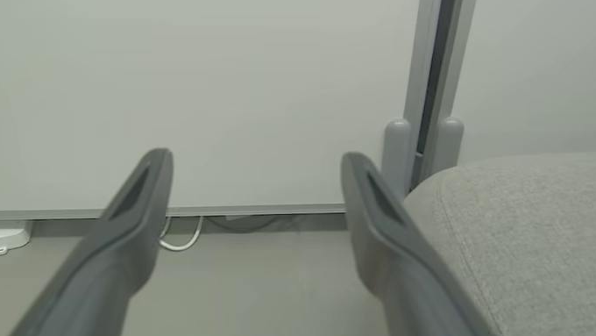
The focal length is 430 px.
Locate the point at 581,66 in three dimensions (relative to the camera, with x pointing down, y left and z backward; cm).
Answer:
(-14.8, -41.1, -64.0)

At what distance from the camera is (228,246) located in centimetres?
78.3

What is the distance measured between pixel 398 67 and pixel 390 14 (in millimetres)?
79

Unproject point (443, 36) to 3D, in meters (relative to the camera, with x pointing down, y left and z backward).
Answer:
(-0.186, -0.204, -0.610)

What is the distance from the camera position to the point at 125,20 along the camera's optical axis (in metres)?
0.560

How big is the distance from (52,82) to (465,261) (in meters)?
0.596

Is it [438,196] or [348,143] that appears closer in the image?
[438,196]

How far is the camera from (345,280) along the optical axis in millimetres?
723

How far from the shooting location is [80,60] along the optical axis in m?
0.586

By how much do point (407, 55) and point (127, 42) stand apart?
39.8 cm

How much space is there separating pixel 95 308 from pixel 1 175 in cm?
78.1

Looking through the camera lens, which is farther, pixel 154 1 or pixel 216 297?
pixel 216 297

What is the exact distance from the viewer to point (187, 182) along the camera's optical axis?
71.2 centimetres

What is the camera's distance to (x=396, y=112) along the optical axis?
670 millimetres

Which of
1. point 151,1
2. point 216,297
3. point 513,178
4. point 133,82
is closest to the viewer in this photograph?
point 513,178

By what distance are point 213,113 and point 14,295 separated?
0.449 meters

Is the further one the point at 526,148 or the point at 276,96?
the point at 526,148

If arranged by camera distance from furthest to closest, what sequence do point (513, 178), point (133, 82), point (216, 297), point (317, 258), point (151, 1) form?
point (317, 258), point (216, 297), point (133, 82), point (151, 1), point (513, 178)

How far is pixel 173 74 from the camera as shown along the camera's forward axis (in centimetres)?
60.9

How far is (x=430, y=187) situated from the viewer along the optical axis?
39.7cm

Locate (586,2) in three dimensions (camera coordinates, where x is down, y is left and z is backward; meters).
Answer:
(-0.224, -0.389, -0.587)

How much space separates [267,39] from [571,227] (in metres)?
0.427

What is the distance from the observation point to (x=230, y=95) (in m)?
0.633
